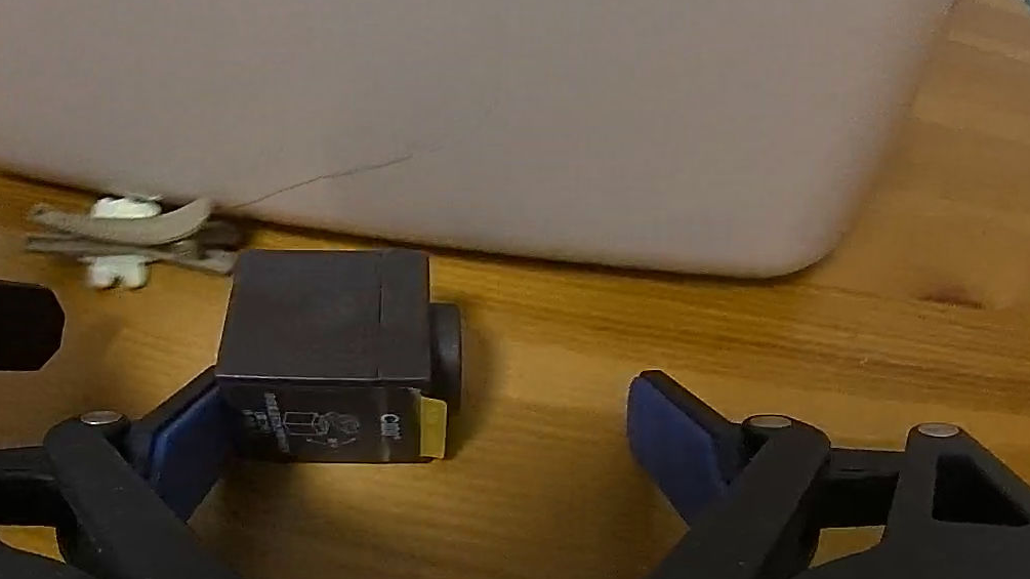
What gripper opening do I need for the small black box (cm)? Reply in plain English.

Best guess: 4.2 centimeters.

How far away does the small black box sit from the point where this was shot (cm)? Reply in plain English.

12.1 centimeters from the camera.

